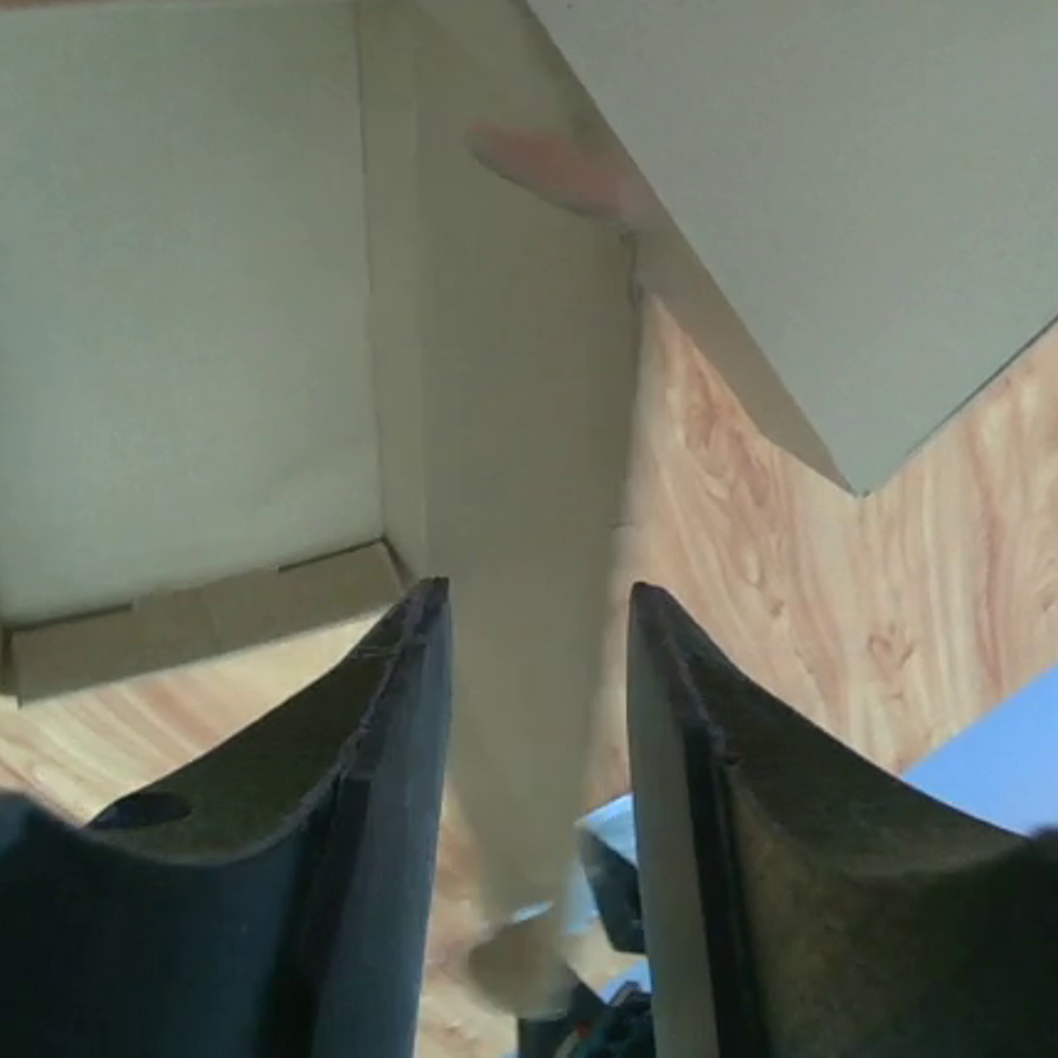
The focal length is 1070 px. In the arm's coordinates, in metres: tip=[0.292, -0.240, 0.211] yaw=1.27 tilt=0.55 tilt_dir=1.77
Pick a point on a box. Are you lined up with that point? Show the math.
Box: pixel (124, 319)
Spot straight below the gripper: (195, 147)
Error right in the picture ≈ -0.028 m
Error up in the picture ≈ -0.047 m
Picture right, in the arm's axes = (cos(yaw), sin(yaw)) = (cos(1.27), sin(1.27)) = (0.296, 0.955)
Picture up, in the arm's axes = (-sin(yaw), cos(yaw)) = (-0.955, 0.296)
Move = error right × picture right + error up × picture up = -0.028 × (0.296, 0.955) + (-0.047) × (-0.955, 0.296) = (0.037, -0.041) m
New position = tip + move = (0.292, -0.240) + (0.037, -0.041) = (0.329, -0.281) m
Length of the move = √(0.037² + (-0.041)²) = 0.055 m
Lined up (within 0.02 m)? 0.055 ≥ 0.02, so no
